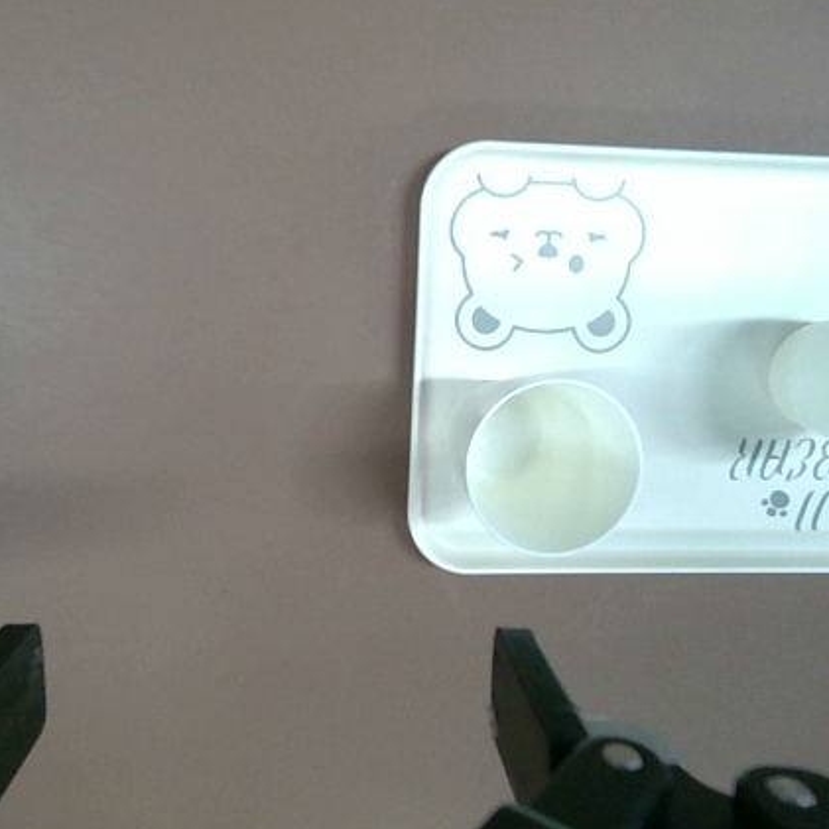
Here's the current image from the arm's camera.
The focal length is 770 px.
Straight-line distance from the fingertips of the gripper to the cream bear tray at (648,274): at most 10cm? Return JSON.
=> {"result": false}
Which way do we move the cup to line it up with the gripper, right or left in the photo? Return JSON.
=> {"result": "left"}
To get the cup onto the cream bear tray at (648,274), is the required image direction down or up? Return JSON.
=> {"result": "up"}
